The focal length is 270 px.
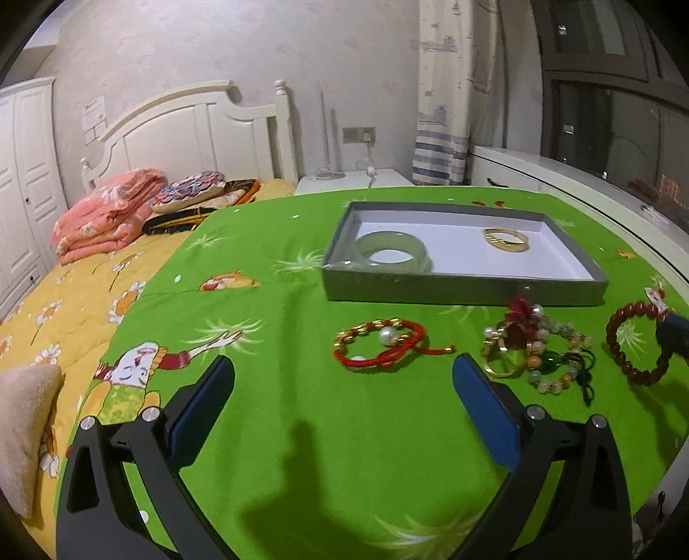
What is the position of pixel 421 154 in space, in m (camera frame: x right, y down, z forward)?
(0.357, -0.595, 1.091)

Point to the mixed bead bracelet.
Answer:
(534, 351)

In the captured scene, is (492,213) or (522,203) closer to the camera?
(492,213)

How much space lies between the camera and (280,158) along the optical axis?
4.254 ft

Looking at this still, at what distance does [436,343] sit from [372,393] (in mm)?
63

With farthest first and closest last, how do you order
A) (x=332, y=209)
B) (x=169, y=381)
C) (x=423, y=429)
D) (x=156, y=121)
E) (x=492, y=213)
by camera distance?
(x=156, y=121)
(x=332, y=209)
(x=492, y=213)
(x=169, y=381)
(x=423, y=429)

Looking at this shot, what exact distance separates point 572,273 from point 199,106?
1.635 meters

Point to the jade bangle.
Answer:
(390,254)

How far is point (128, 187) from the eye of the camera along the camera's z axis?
0.935m

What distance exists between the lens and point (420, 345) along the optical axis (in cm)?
18.5

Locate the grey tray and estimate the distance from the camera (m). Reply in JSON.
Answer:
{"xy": [465, 295], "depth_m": 0.207}

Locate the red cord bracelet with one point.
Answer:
[381,349]

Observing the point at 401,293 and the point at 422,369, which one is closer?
the point at 422,369

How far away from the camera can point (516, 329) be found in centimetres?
16.1

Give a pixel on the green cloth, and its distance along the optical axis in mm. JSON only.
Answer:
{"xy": [302, 431], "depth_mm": 138}

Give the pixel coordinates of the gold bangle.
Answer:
[506, 239]

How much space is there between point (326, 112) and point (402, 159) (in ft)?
1.645

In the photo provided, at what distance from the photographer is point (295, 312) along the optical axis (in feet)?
0.733

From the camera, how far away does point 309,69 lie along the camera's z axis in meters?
1.042

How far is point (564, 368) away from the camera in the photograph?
0.144 metres

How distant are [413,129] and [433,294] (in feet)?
4.596

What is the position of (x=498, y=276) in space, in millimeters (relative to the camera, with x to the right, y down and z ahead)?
(126, -5, 191)

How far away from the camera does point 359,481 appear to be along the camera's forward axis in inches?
4.38
